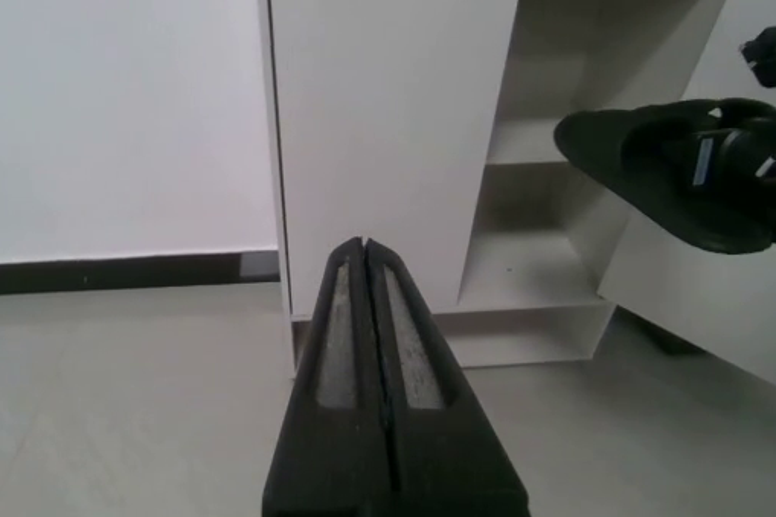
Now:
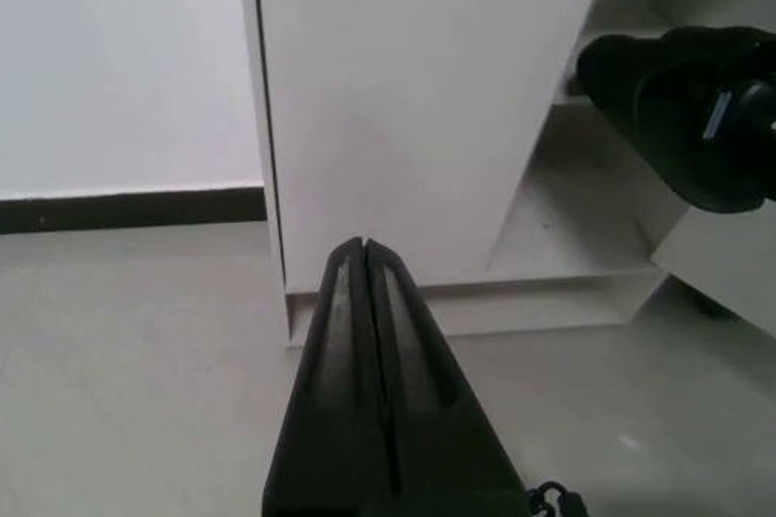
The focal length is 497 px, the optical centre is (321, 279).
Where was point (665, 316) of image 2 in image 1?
[623, 353]
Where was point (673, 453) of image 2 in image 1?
[638, 464]
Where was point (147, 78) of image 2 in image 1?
[185, 160]
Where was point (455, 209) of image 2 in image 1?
[426, 244]
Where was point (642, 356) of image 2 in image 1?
[606, 384]
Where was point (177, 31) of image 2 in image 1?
[211, 124]
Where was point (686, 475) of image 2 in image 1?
[652, 482]
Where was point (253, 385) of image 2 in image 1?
[264, 409]
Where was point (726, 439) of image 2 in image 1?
[686, 452]
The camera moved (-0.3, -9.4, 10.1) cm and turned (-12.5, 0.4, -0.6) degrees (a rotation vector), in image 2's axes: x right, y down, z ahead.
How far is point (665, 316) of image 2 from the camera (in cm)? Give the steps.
In image 1: (623, 353)
Lens distortion: small
Without the rotation = (623, 353) rotated by (12.5, -0.4, 0.6) degrees = (615, 247)
Shift in y = 247 - 316 = -69 px
Pixels from centre = 247 - 279 = -32 px
Depth = (focal length * move down - pixels from centre * move ahead) / shift = (497 * (-9.4) - (-32) * 10.1) / (-69) = (-4671.8 - (-323.2)) / (-69) = -4348.6 / (-69) = 63.0 cm
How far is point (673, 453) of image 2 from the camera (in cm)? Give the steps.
In image 1: (638, 464)
Lens distortion: small
Without the rotation = (638, 464) rotated by (12.5, -0.4, 0.6) degrees = (615, 351)
Shift in y = 351 - 453 = -102 px
Pixels from centre = 351 - 279 = 72 px
Depth = (focal length * move down - pixels from centre * move ahead) / shift = (497 * (-9.4) - 72 * 10.1) / (-102) = (-4671.8 - 727.2) / (-102) = -5399 / (-102) = 52.9 cm
